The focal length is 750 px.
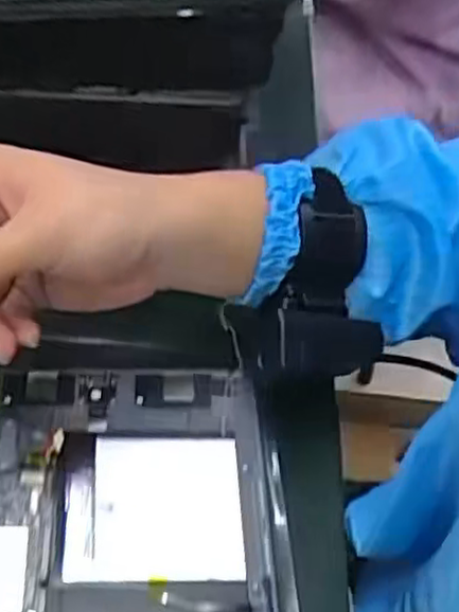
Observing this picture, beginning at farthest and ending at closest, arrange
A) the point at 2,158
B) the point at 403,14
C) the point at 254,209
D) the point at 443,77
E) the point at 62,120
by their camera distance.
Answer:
the point at 443,77 > the point at 403,14 > the point at 62,120 > the point at 254,209 > the point at 2,158

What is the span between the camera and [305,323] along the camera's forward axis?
1.230ft

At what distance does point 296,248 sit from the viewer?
364mm

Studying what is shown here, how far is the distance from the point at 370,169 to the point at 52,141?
174 millimetres

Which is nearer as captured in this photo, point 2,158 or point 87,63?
point 2,158

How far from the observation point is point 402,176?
1.225 ft

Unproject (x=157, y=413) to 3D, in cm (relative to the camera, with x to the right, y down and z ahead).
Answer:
(-3.7, 5.6, 38.3)

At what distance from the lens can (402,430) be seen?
75.7 cm

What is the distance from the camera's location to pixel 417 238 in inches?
15.17

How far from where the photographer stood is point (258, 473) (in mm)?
367

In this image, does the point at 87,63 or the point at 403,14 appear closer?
the point at 87,63

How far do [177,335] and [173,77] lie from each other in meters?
0.141

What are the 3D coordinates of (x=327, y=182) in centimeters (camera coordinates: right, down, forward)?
(4.5, -5.7, 37.9)

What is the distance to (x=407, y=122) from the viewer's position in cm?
39.4

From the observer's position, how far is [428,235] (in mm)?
385

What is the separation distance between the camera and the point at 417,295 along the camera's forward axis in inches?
15.68

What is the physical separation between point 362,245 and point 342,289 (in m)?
0.023

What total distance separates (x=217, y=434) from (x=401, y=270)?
12.2cm

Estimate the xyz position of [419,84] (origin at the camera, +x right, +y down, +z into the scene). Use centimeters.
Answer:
(20.4, -23.8, 89.6)

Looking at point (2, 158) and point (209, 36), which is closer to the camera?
point (2, 158)

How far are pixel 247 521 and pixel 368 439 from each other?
1.461ft

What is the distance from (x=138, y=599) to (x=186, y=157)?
24.7 centimetres

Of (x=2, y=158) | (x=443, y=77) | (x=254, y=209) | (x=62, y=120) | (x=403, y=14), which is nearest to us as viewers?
(x=2, y=158)
